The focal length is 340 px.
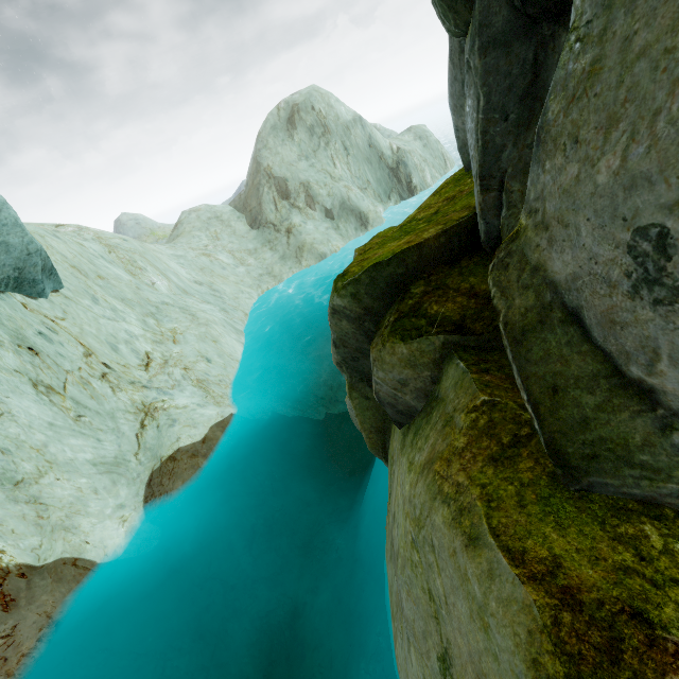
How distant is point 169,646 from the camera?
1038 centimetres

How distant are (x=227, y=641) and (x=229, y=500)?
4.18 metres

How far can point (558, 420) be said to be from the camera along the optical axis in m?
2.72

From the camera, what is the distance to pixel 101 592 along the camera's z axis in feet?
35.6

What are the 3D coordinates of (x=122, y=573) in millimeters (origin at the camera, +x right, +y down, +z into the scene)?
(-7100, 7655, 11109)

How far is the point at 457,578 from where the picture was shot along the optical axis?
313cm

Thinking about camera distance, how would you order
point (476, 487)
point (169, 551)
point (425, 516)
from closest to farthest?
1. point (476, 487)
2. point (425, 516)
3. point (169, 551)

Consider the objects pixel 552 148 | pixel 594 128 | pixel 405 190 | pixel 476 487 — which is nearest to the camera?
pixel 594 128

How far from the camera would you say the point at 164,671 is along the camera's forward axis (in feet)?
32.9

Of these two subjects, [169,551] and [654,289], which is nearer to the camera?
[654,289]

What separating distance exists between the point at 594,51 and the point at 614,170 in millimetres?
777

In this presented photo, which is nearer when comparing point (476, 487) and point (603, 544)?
point (603, 544)

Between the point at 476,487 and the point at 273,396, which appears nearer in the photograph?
the point at 476,487

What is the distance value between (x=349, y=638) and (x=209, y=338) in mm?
14745

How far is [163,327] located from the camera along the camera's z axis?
18141 mm

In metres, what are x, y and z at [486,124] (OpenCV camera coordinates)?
(2.05, -3.00, 4.75)

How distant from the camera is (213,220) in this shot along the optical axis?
3312 cm

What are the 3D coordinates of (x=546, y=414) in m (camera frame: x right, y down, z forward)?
(1.70, 0.61, 2.78)

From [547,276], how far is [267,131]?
1531 inches

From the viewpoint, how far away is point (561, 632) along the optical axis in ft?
6.92

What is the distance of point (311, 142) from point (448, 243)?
3378 cm

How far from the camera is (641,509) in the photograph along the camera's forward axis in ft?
7.76

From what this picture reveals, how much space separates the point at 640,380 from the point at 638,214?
110cm
